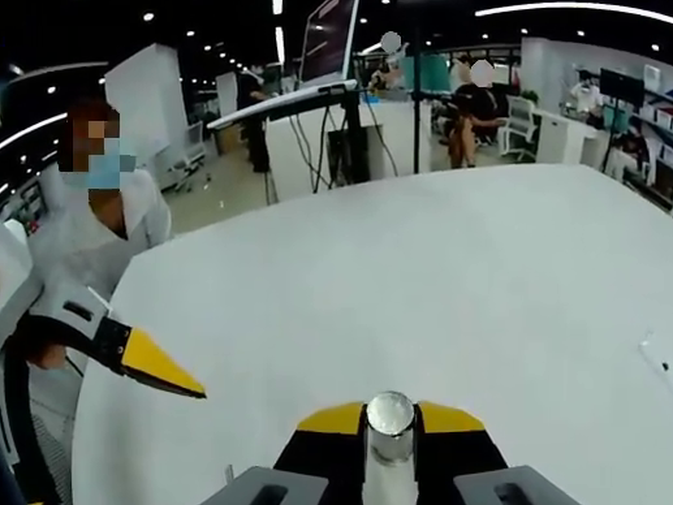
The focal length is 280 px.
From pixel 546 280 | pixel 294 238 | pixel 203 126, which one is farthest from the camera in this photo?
pixel 203 126

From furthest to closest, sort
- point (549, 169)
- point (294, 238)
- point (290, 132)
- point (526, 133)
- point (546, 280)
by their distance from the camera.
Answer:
point (526, 133), point (290, 132), point (549, 169), point (294, 238), point (546, 280)

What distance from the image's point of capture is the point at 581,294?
19.3cm

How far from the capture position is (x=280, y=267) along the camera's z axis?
298 millimetres

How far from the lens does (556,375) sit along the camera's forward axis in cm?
13.8

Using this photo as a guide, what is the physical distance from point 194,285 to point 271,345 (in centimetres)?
15.1

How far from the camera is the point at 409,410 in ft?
0.32

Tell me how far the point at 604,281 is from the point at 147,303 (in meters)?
0.55

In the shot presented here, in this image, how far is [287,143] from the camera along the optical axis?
180.4 cm

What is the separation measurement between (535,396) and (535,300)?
10.2 centimetres

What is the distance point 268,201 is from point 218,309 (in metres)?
2.31

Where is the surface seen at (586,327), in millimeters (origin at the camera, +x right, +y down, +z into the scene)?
(219, 61, 162)

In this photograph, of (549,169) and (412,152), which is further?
(412,152)

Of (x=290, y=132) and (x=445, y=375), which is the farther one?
(x=290, y=132)

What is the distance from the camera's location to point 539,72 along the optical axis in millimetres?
3083

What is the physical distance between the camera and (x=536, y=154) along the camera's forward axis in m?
2.60

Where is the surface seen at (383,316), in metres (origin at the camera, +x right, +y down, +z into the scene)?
(0.038, 0.053, 0.220)

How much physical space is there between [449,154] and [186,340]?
2234 mm

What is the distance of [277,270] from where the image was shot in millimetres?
296

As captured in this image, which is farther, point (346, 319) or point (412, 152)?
point (412, 152)

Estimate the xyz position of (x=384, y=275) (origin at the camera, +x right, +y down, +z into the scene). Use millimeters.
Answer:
(46, 22, 262)

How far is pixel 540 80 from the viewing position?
314.7 centimetres

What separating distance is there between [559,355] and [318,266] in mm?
244
